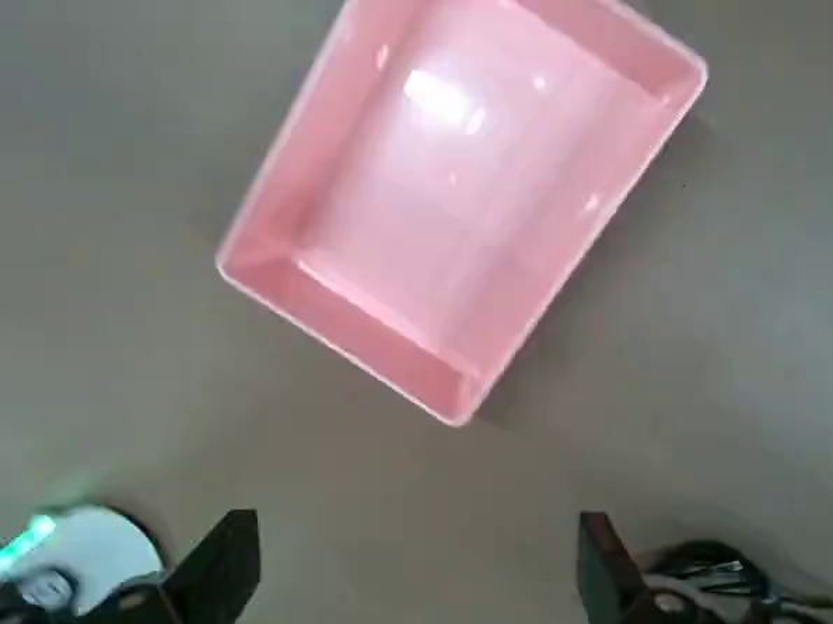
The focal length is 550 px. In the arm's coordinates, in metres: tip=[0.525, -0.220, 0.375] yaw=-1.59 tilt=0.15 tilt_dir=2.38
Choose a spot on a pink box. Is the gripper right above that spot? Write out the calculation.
Pink box: at (455, 196)
Going straight down, the gripper lands at: (487, 305)
Error right in the picture ≈ -0.030 m
Error up in the picture ≈ 0.100 m
Picture right, in the arm's axes = (cos(yaw), sin(yaw)) = (cos(-1.59), sin(-1.59)) = (-0.019, -1.000)
Picture up, in the arm's axes = (-sin(yaw), cos(yaw)) = (1.000, -0.019)
Move = error right × picture right + error up × picture up = -0.030 × (-0.019, -1.000) + 0.100 × (1.000, -0.019) = (0.101, 0.028) m
New position = tip + move = (0.525, -0.220) + (0.101, 0.028) = (0.626, -0.192) m
Distance to move = √(0.101² + 0.028²) = 0.105 m
Lined up (within 0.02 m)? 0.105 ≥ 0.02, so no
